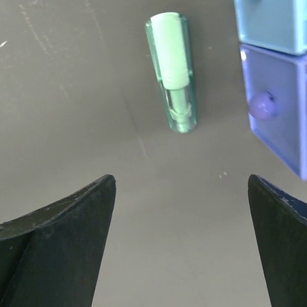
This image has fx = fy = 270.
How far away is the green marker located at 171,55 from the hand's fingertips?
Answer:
about 8.6 centimeters
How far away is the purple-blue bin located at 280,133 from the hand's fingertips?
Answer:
about 7.6 centimeters
